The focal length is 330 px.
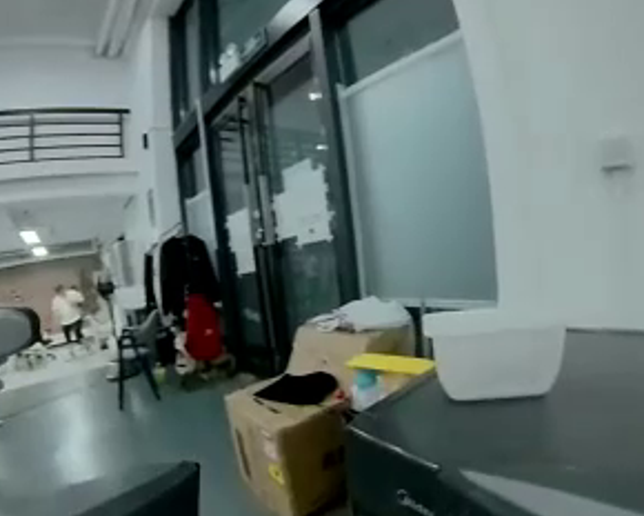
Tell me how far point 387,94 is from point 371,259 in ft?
2.981

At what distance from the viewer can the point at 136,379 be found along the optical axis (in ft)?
10.590

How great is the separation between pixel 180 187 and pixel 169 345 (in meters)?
1.955

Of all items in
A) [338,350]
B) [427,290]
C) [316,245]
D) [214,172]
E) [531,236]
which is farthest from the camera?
[214,172]

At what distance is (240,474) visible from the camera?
1.433 metres

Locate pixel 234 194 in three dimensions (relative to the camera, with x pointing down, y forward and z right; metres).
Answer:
(-0.589, 3.020, -0.797)

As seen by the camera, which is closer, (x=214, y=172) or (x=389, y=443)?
(x=389, y=443)

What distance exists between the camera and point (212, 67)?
329.5 centimetres

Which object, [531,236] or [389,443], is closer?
[389,443]

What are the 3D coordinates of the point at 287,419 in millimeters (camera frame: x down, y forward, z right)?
(586, 1124, -127)

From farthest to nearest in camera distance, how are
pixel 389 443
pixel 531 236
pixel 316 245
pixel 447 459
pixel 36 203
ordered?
pixel 36 203 → pixel 316 245 → pixel 531 236 → pixel 389 443 → pixel 447 459

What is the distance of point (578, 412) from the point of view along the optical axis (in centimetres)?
28.1

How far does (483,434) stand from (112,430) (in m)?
2.658

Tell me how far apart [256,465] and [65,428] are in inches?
80.78

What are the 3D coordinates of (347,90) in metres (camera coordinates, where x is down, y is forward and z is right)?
(-1.008, 1.941, 0.152)

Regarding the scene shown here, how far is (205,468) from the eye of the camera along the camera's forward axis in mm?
1515

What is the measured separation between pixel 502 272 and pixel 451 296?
55.4cm

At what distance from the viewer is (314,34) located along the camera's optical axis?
1.960m

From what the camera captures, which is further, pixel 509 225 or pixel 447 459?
pixel 509 225

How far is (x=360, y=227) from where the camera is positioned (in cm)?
196.4

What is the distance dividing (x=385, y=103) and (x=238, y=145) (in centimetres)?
155.4

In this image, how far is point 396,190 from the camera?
1756 millimetres

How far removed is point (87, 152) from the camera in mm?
4402
